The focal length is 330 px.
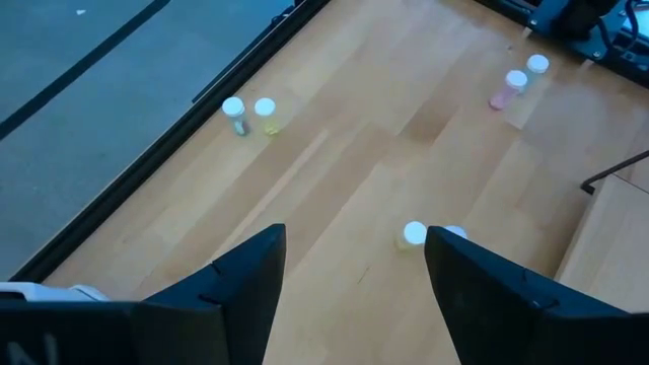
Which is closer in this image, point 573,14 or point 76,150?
point 573,14

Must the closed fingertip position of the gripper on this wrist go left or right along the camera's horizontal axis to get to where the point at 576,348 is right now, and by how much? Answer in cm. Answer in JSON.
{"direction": "right", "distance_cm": 2.8}

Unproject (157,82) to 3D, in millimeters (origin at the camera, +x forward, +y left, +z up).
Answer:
(1582, 825, 499)

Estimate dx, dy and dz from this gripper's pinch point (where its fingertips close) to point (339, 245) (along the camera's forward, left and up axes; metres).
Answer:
(0.321, -0.005, -0.060)

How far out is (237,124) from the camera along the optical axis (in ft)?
1.506

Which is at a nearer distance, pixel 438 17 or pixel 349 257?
pixel 349 257

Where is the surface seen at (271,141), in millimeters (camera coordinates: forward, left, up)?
(482, 83, 65)

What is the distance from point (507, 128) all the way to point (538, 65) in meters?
0.093

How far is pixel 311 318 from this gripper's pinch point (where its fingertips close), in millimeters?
326

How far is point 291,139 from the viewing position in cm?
48.3

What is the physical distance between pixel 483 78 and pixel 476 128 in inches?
3.72

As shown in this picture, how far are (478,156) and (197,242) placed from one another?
1.344 feet

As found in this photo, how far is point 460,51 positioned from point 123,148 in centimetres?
146.4

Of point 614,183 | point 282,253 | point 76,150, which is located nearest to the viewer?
point 282,253

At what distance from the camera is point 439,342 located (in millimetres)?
390

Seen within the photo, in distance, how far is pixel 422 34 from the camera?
55.2 cm

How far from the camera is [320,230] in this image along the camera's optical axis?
43.7cm

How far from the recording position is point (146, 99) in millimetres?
1549

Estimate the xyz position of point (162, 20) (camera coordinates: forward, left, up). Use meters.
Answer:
(1.719, 0.872, 0.871)

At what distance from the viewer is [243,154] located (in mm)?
475

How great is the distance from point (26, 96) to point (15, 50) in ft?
1.013

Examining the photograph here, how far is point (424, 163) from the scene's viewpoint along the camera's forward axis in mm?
470

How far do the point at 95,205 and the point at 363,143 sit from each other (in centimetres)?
37.3

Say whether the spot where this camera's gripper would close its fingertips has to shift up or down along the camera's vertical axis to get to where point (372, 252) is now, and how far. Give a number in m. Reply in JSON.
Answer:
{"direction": "down", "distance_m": 0.069}

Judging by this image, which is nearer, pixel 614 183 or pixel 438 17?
pixel 614 183

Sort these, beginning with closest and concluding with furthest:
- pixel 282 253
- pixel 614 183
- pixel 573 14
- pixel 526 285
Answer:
pixel 526 285 → pixel 282 253 → pixel 614 183 → pixel 573 14

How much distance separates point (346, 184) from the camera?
0.460 m
